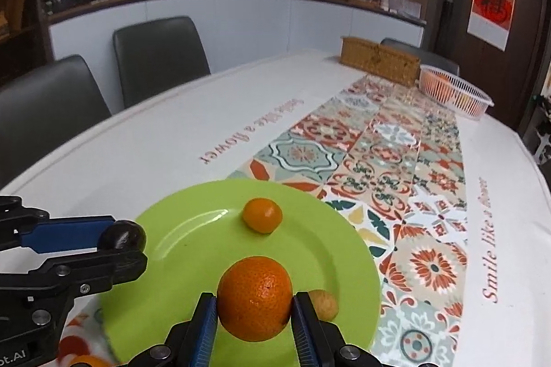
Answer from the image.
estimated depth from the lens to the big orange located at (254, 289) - 11.5 centimetres.
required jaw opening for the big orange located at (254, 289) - 3.3 centimetres.
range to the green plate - 25.4 centimetres.
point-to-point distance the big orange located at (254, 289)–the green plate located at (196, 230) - 15.1 centimetres.
